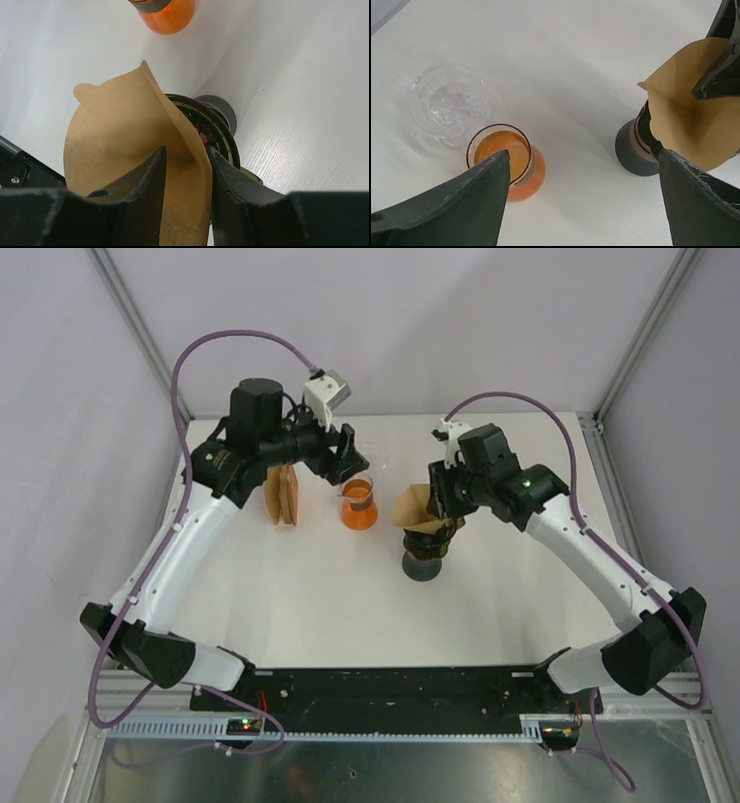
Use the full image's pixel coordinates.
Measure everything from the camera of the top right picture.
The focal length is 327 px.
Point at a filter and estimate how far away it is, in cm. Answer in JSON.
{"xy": [694, 115], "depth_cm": 30.9}
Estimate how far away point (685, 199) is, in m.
0.113
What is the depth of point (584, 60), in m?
0.547
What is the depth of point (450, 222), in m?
0.086
